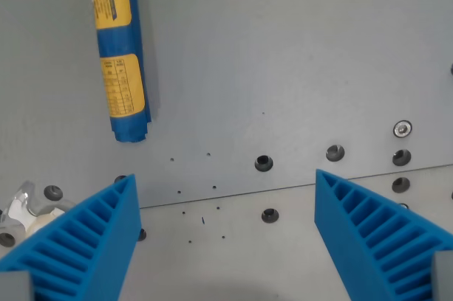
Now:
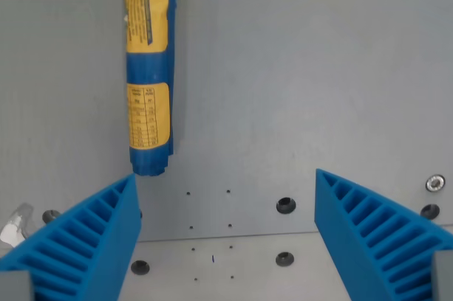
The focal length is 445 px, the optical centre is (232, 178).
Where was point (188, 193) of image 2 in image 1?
[172, 159]
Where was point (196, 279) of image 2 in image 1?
[190, 241]
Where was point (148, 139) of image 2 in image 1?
[124, 106]
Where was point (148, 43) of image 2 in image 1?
[114, 19]
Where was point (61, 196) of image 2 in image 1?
[58, 172]
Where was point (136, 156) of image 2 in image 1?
[116, 123]
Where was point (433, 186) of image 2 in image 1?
[400, 132]
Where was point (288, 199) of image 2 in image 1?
[266, 157]
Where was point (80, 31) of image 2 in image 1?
[56, 17]
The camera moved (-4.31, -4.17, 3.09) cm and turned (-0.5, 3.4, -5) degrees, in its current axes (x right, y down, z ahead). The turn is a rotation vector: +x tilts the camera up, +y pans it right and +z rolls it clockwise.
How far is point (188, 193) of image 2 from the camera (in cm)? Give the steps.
Same point in image 1: (172, 159)
Lens distortion: small
With the camera's turn undone = (172, 159) rotated by (0.5, -3.4, 5) degrees = (147, 149)
Shift in y = 149 - 193 = -44 px
Pixels from centre = 149 - 178 = -29 px
Depth = (focal length * move down - pixels from centre * move ahead) / shift = (445 * (-4.17) - (-29) * 3.09) / (-44) = (-1855.65 - (-89.61)) / (-44) = -1766.04 / (-44) = 40.1 cm
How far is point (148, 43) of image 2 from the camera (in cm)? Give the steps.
Same point in image 1: (114, 19)
Lens distortion: small
With the camera's turn undone = (114, 19) rotated by (0.5, -3.4, 5) degrees = (100, 1)
Shift in x = 100 - 148 = -48 px
Pixels from centre = 100 - 232 = -132 px
Depth = (focal length * move right - pixels from centre * move ahead) / shift = (445 * (-4.31) - (-132) * 3.09) / (-48) = (-1917.95 - (-407.88)) / (-48) = -1510.07 / (-48) = 31.5 cm
